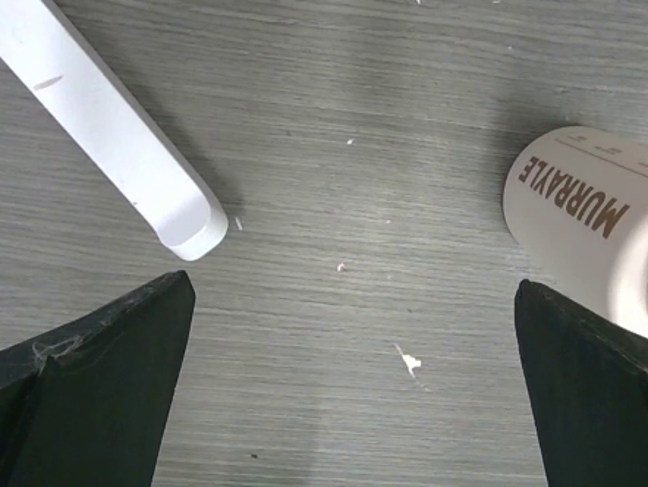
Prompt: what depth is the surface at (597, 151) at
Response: I'd say 223 mm.

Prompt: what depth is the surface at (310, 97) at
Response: I'd say 273 mm.

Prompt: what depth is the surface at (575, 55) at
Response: I'd say 266 mm.

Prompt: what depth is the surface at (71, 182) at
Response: I'd say 286 mm.

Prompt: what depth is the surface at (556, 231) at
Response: I'd say 219 mm.

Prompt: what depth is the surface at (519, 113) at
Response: I'd say 275 mm.

